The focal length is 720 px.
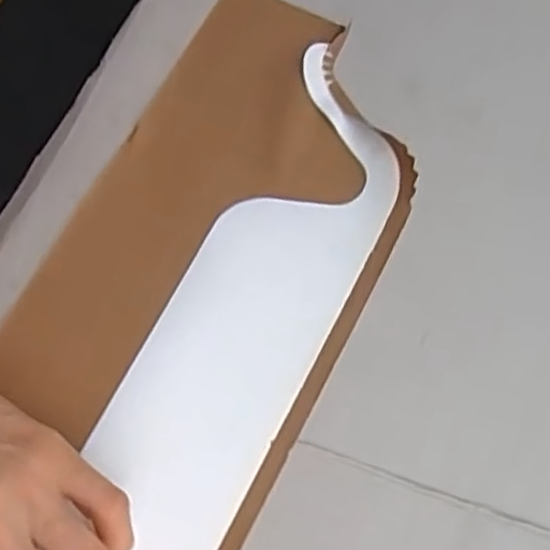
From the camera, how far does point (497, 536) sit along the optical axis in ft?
0.965

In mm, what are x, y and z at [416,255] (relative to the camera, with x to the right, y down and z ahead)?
(62, -7, 340)

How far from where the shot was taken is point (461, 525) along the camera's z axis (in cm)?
29.5

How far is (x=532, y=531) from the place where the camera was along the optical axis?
29.7 centimetres

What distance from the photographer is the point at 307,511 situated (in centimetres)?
29.2

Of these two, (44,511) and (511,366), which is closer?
(44,511)

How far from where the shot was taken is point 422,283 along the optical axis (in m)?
0.335

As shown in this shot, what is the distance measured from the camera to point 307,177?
0.351 metres

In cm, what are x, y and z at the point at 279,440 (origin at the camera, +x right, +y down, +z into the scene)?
(0.2, 7.1, 30.1)

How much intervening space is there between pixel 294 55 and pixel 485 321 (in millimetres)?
161

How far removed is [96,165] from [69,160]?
1.3 cm

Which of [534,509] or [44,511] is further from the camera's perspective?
[534,509]

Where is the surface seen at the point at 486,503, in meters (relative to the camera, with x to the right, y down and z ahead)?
(0.086, 0.095, 0.300)

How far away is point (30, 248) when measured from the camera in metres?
0.328

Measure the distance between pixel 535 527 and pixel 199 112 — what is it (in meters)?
0.240

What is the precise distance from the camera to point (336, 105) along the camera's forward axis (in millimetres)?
369

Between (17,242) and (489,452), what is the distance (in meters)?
0.229

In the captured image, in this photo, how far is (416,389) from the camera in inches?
12.48

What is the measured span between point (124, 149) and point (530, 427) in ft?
0.734

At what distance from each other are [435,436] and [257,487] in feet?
0.258
